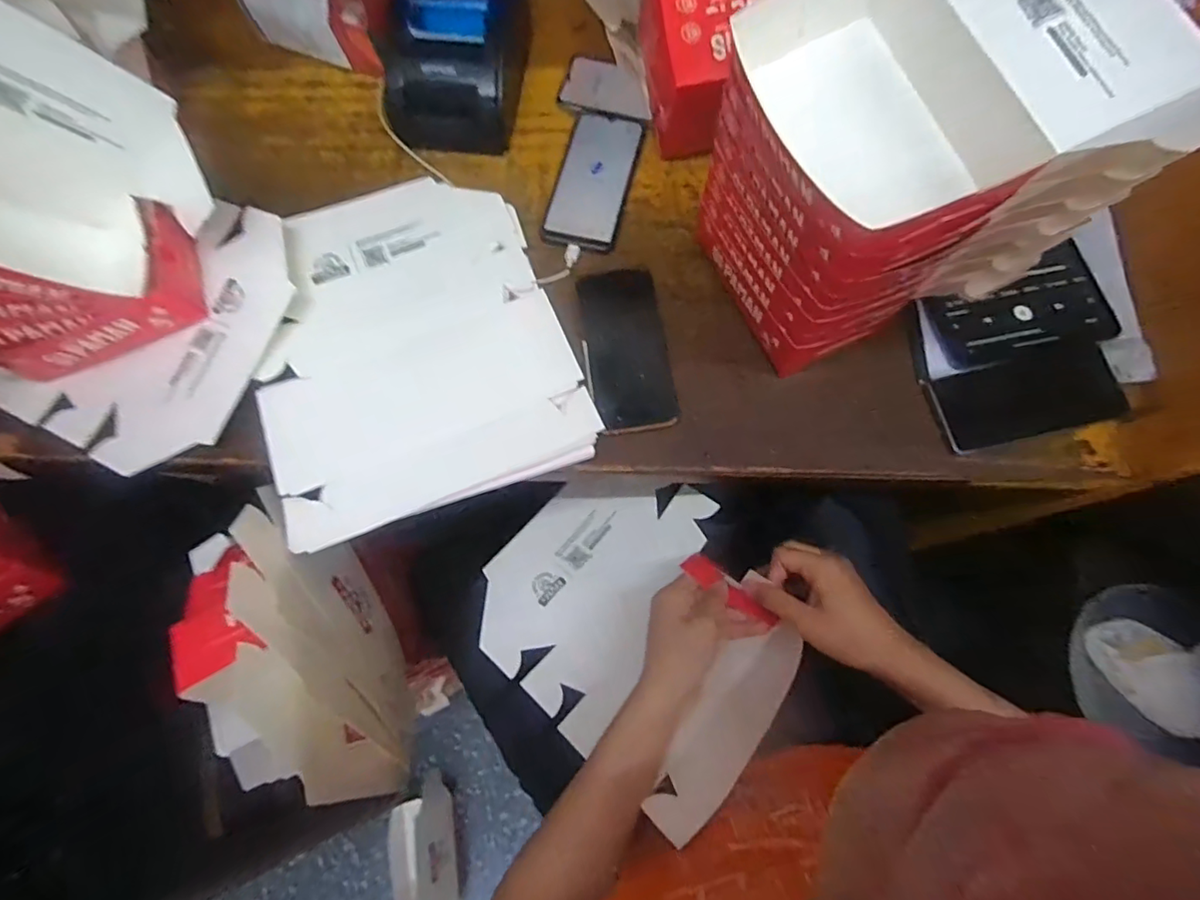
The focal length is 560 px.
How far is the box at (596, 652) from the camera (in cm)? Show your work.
Opposite edges: (527, 522), (756, 751)
Actual size across the line of sight ≈ 33.6 cm
Size in the image = √((756 − 527)² + (751 − 522)²) = 324 px
Depth = focal length × actual size / size in the image = 560 × 33.6 / 324 = 58.1 cm
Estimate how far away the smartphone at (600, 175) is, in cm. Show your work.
Opposite edges: (613, 116), (576, 246)
Actual size across the line of sight ≈ 14.4 cm
Size in the image = √((613 − 576)² + (246 − 116)²) = 135 px
Depth = focal length × actual size / size in the image = 560 × 14.4 / 135 = 59.7 cm
